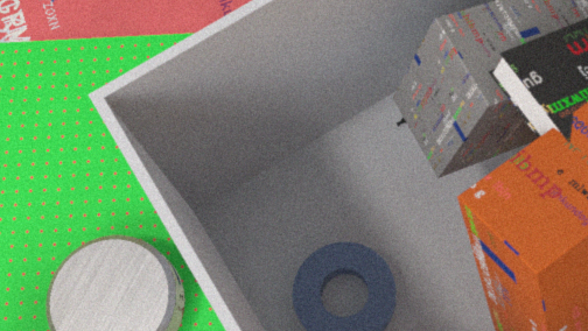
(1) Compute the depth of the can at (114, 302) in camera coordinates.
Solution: 0.638 metres
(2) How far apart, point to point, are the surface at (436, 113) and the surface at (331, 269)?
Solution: 0.138 metres
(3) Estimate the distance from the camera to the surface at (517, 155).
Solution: 0.484 metres
